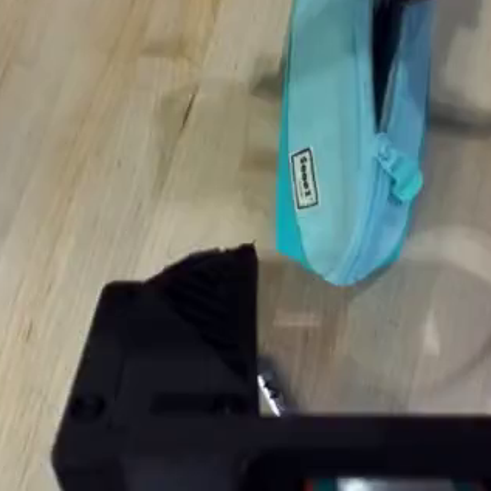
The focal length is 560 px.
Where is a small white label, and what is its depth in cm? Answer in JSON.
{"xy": [302, 163], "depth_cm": 31.5}
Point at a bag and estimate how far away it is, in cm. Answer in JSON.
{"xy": [350, 155], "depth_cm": 27.8}
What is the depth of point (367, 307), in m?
0.346
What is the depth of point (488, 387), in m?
0.331
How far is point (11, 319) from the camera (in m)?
0.363
